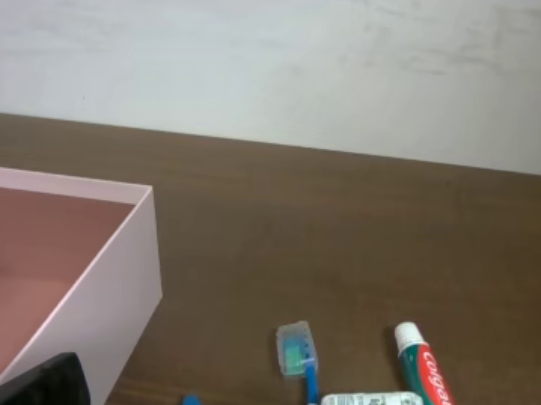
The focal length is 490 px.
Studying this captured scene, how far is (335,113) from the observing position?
599mm

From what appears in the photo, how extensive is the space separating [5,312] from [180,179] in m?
0.227

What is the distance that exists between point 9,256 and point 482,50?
0.502 m

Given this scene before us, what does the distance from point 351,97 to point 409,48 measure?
87 millimetres

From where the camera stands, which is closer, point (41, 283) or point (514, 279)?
point (41, 283)

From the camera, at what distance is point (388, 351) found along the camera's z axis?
330 mm

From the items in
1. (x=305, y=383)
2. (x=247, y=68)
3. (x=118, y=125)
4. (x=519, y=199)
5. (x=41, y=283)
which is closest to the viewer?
(x=305, y=383)

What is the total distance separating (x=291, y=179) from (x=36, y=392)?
0.477 m

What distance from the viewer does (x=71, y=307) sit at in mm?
237

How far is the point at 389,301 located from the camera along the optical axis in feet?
1.228

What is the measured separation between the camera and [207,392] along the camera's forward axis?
0.298m

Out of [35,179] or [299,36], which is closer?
[35,179]

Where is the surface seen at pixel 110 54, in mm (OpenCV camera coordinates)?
(-191, -179, 611)

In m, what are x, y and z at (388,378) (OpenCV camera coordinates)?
(0.076, 0.114, 0.309)

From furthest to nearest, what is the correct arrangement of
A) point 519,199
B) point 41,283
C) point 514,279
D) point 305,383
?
1. point 519,199
2. point 514,279
3. point 41,283
4. point 305,383

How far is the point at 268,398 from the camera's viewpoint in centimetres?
29.5

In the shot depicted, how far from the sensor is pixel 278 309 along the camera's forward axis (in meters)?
0.365

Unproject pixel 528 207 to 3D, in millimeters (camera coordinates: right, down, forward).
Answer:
(287, 5, 517)

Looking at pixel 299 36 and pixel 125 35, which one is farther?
pixel 125 35

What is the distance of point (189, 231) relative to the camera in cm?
45.3

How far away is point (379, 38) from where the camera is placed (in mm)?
543

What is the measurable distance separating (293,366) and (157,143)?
39.1cm

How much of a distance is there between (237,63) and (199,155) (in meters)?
0.118
